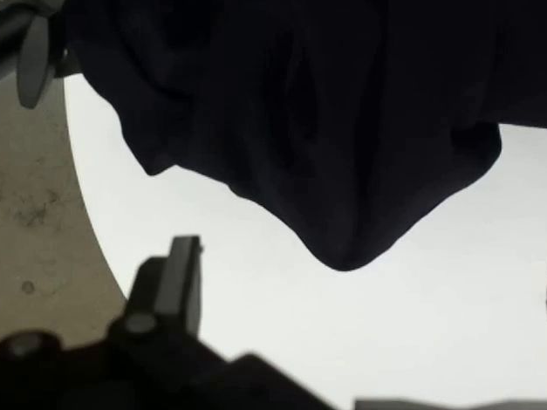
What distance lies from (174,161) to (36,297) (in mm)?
1334

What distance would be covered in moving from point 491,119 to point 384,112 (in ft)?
0.176

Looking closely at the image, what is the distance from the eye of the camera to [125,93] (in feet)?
0.855

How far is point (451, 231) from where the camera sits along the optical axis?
1.774 ft

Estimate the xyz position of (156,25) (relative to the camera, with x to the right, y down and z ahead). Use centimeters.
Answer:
(-4.8, -7.3, 25.7)

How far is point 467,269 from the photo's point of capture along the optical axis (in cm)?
55.7

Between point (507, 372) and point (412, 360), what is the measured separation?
87 mm

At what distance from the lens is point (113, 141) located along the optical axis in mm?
535

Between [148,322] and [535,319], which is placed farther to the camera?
[535,319]

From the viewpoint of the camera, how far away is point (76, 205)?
1374 millimetres

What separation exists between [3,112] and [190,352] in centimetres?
131.6

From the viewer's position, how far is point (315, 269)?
0.571 m

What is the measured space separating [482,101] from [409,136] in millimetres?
30

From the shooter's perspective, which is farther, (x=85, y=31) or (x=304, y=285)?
(x=304, y=285)

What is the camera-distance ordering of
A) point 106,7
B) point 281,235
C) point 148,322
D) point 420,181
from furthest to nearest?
point 281,235, point 106,7, point 420,181, point 148,322

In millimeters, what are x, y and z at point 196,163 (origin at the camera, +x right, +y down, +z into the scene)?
(-32, -17, 267)

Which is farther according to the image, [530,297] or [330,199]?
[530,297]

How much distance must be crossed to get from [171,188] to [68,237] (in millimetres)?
940

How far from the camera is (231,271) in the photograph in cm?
58.1

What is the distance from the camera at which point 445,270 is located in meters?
0.559

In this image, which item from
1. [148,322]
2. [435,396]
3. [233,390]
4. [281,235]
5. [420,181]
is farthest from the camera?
[435,396]

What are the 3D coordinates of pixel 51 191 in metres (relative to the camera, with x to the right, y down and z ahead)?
(-0.477, -0.030, 1.363)

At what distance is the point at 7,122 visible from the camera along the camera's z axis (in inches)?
51.11
